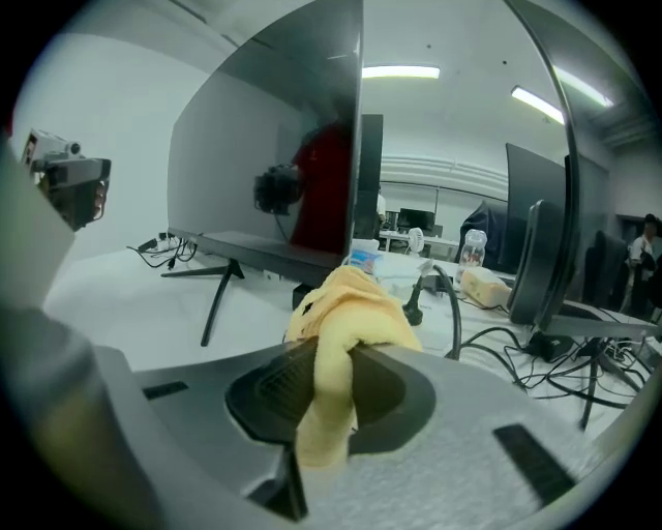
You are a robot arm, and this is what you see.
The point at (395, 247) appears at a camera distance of 327.2 centimetres.
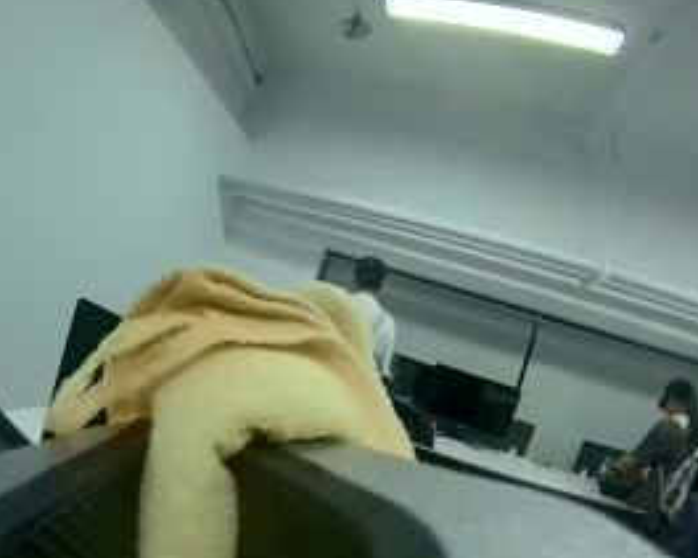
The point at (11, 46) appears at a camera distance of 91.1 centimetres.
